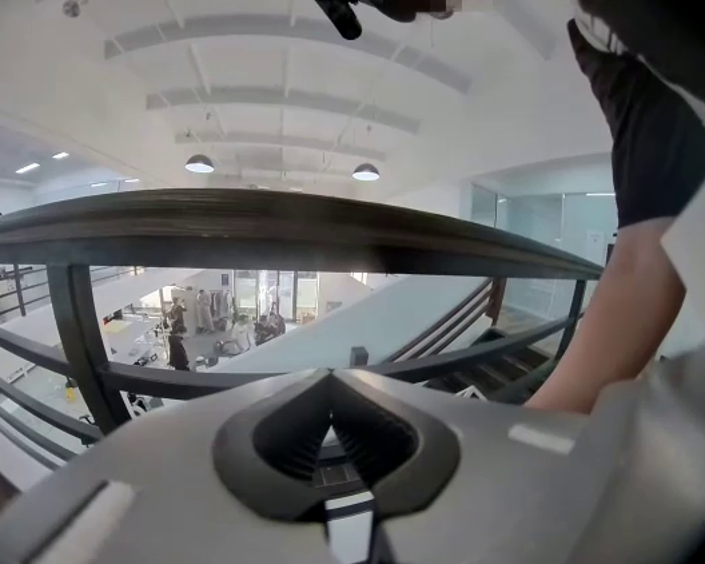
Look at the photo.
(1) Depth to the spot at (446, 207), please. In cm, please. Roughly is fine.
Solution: 274 cm
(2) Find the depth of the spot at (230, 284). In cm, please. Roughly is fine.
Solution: 535 cm
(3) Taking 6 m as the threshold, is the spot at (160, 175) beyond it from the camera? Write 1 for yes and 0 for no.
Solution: 0
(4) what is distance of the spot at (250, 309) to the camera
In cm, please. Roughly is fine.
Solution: 589 cm
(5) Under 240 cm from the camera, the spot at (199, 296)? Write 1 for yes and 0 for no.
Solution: 0
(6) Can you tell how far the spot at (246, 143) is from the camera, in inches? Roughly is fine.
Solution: 117 in
